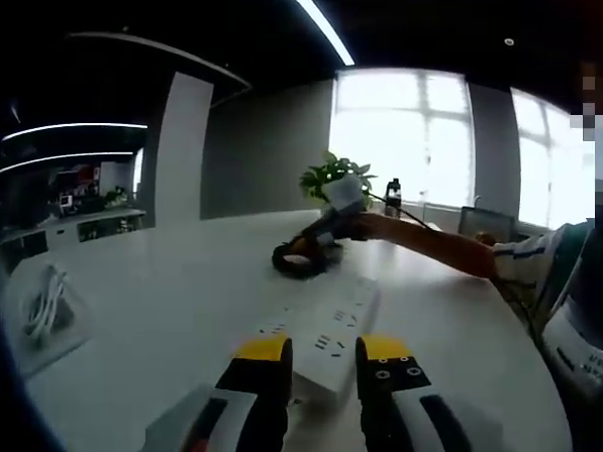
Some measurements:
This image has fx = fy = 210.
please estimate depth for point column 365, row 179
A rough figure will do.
About 99 cm.
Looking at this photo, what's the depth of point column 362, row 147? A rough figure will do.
About 229 cm.
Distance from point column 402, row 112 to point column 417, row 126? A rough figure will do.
About 25 cm.
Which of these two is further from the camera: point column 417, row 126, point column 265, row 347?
Point column 417, row 126.
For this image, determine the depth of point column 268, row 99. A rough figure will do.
About 268 cm.
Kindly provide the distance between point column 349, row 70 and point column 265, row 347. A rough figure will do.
About 306 cm.
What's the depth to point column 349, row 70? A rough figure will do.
About 220 cm.
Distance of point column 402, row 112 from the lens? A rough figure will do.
About 202 cm.
